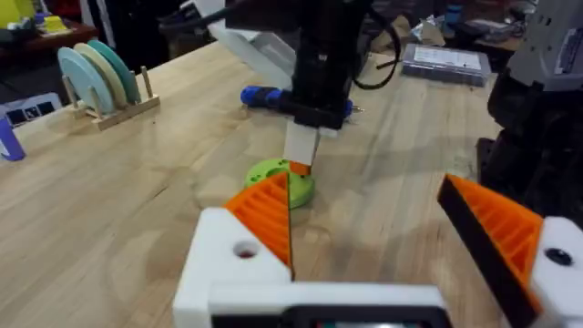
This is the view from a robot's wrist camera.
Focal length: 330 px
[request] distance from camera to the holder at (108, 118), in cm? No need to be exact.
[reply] Approx. 55 cm
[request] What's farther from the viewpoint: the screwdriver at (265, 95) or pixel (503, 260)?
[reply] The screwdriver at (265, 95)
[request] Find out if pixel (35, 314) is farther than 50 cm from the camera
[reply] Nope
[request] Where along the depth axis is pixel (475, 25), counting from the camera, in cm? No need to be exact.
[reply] Approx. 138 cm
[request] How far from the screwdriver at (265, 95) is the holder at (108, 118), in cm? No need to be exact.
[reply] Approx. 27 cm
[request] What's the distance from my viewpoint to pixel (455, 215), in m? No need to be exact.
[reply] Approx. 0.18 m
